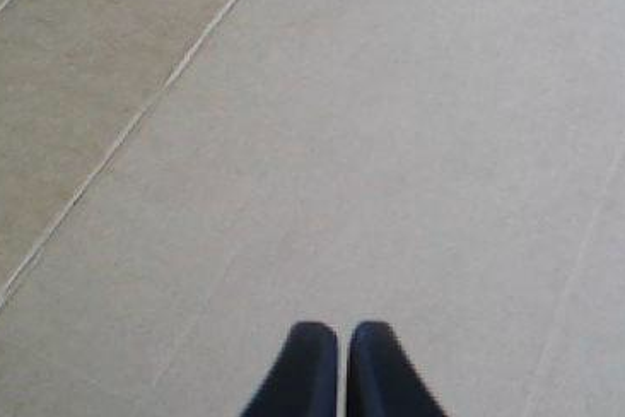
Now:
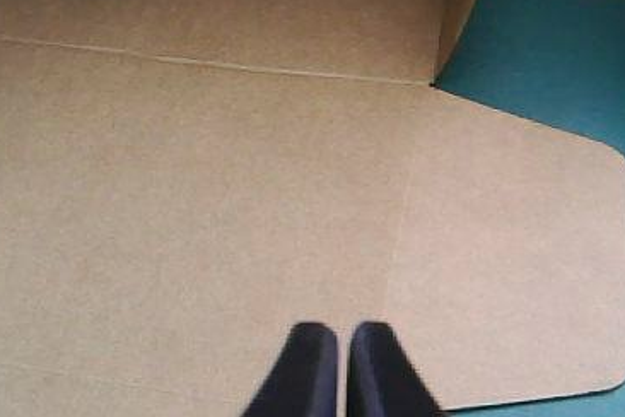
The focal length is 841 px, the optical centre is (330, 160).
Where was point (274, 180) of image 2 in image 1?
[212, 148]
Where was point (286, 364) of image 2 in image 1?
on the gripper
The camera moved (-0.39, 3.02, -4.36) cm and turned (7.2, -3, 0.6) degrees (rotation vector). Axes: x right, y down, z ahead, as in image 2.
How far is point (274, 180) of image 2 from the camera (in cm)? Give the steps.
Match in image 1: (212, 148)
Lens distortion: small
Without the rotation = (212, 148) rotated by (-7.2, 3, -0.6) degrees = (257, 255)
Disparity in y = 255 - 180 = 75 px
Pixels from centre = 255 - 160 = 95 px
Depth = (focal length * move down - pixels from centre * move ahead) / disparity = (841 * 3.02 - 95 * (-4.36)) / 75 = (2539.82 - (-414.2)) / 75 = 2954.02 / 75 = 39.4 cm
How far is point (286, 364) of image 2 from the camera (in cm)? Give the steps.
Match in image 1: it moves with the camera, so can't triangulate
Depth by eye ≈ 10.3 cm
